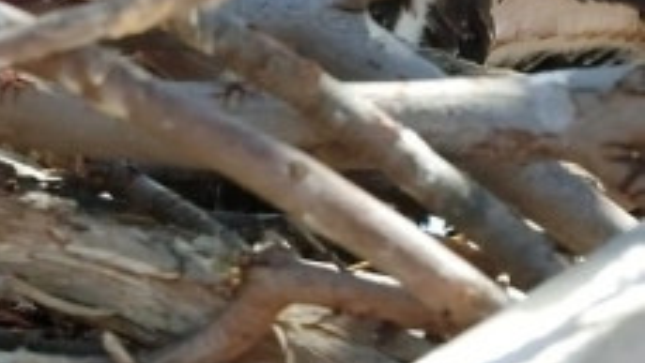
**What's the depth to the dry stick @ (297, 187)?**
1.62 metres

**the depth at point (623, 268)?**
1.61 metres

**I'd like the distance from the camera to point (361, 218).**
1.62 metres

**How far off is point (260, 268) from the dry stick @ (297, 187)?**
0.09 metres

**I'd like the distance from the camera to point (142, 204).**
1.82 metres

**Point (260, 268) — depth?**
1.69 metres

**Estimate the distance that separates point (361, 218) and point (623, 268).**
0.14 metres

